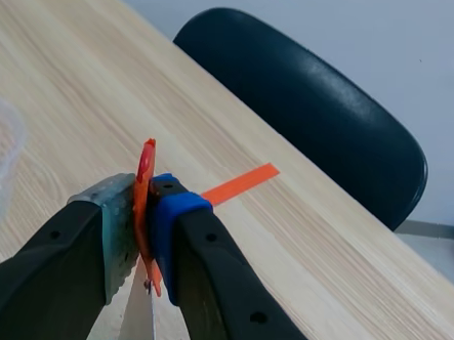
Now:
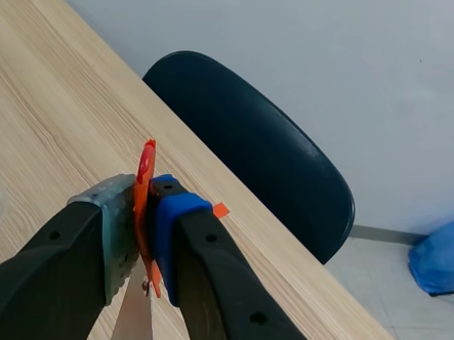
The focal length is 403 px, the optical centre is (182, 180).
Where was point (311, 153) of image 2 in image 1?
[368, 108]
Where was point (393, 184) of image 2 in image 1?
[440, 172]
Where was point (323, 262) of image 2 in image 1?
[392, 228]
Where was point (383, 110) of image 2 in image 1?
[429, 86]
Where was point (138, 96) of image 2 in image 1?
[169, 56]
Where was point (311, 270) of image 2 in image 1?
[379, 237]
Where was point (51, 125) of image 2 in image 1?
[75, 80]
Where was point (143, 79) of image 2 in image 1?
[174, 41]
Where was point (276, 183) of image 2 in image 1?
[329, 144]
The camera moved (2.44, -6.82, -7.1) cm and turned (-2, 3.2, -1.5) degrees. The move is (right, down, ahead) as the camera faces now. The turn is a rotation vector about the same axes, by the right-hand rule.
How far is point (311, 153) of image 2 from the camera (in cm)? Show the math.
Match in image 1: (368, 108)
Lens distortion: small
Without the rotation = (368, 108) rotated by (2, -3.2, 1.5) degrees = (344, 100)
Parallax in y = 100 - 153 = -53 px
Pixels from centre = 100 - 180 = -80 px
Depth = (focal length * move down - pixels from centre * move ahead) / parallax = (403 * (-6.82) - (-80) * (-7.1)) / (-53) = (-2748.46 - 568) / (-53) = -3316.46 / (-53) = 62.6 cm
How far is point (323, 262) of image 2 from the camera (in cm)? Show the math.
Match in image 1: (392, 228)
Lens distortion: small
Without the rotation = (392, 228) rotated by (2, -3.2, 1.5) degrees = (362, 218)
Parallax in y = 218 - 262 = -44 px
Pixels from centre = 218 - 180 = 38 px
Depth = (focal length * move down - pixels from centre * move ahead) / parallax = (403 * (-6.82) - 38 * (-7.1)) / (-44) = (-2748.46 - (-269.8)) / (-44) = -2478.66 / (-44) = 56.3 cm
